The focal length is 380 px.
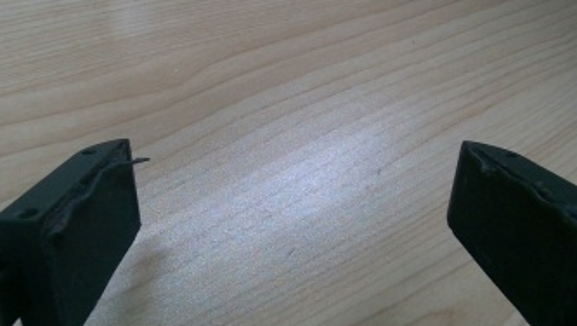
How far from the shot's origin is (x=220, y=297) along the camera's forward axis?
11.6cm

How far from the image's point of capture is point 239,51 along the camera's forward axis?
16.9cm

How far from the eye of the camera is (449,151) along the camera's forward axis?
165 millimetres

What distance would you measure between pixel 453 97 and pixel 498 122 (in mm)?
23

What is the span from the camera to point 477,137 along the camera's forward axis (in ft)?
0.567

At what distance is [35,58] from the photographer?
14.5 cm

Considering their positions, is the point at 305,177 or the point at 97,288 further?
the point at 305,177

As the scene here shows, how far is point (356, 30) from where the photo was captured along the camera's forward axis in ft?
0.632

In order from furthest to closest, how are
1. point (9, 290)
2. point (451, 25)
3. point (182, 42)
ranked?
1. point (451, 25)
2. point (182, 42)
3. point (9, 290)

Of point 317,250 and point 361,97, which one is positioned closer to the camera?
point 317,250

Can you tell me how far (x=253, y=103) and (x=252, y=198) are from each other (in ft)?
0.141

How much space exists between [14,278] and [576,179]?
0.678ft

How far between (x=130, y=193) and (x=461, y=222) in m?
0.085

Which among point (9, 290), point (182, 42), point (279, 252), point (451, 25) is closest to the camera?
point (9, 290)

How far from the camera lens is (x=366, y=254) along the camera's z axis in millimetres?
134

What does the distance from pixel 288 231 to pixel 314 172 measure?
0.087 ft

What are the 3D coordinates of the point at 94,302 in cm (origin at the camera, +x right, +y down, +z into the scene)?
(-4.0, 2.9, 7.5)

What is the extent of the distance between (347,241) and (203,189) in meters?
0.054

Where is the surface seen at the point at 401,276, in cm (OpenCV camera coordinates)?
(3.9, 3.9, 13.2)

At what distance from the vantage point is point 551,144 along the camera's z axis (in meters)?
0.180

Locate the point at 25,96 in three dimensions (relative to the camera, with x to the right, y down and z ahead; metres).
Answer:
(-0.099, -0.025, 0.135)

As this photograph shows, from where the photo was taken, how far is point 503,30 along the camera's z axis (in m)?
0.220
